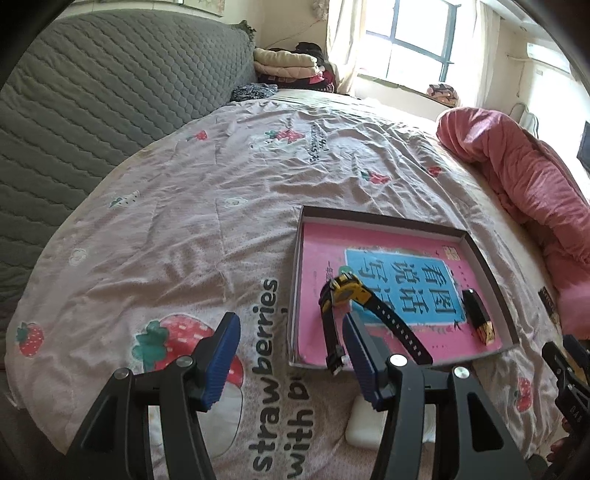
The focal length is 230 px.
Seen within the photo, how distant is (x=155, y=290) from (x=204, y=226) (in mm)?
118

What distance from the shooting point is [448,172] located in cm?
49.1

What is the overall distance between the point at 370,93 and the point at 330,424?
9.945 feet

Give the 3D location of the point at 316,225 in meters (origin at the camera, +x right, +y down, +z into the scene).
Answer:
(0.035, -0.050, 0.336)

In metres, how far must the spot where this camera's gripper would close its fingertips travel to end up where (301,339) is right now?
0.096

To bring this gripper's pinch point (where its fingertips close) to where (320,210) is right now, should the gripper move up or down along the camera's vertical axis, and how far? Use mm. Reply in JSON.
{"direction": "up", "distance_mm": 106}

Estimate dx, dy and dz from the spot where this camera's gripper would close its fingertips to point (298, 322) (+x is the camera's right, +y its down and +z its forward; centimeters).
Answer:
(0.6, 3.1, 9.6)

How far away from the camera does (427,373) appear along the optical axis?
68mm

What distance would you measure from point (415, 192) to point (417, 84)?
3.055m

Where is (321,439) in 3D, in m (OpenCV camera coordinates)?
(0.025, 0.162, 0.154)

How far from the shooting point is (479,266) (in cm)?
28.2

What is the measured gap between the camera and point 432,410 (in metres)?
0.162

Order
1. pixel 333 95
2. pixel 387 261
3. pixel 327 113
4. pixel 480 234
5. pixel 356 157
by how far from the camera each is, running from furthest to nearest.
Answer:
pixel 333 95 > pixel 327 113 > pixel 356 157 > pixel 480 234 > pixel 387 261

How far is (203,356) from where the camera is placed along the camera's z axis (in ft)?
0.259

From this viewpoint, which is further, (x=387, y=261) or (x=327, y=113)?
(x=327, y=113)

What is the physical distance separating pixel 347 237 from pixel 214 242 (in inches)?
7.43

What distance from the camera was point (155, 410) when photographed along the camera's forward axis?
147mm

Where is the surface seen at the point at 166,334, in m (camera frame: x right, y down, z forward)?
(-0.130, 0.078, 0.198)

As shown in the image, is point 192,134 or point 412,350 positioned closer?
point 412,350

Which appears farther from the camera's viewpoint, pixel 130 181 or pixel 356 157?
pixel 356 157

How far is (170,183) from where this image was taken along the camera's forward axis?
1.249ft

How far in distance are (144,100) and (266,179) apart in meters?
0.541

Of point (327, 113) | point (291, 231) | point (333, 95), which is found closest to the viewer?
point (291, 231)

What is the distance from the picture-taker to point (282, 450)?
5.67 inches

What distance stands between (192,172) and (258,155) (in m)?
0.158

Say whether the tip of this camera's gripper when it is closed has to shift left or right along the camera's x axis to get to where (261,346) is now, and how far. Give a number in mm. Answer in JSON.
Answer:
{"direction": "left", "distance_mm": 31}

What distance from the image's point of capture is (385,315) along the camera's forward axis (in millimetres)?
228
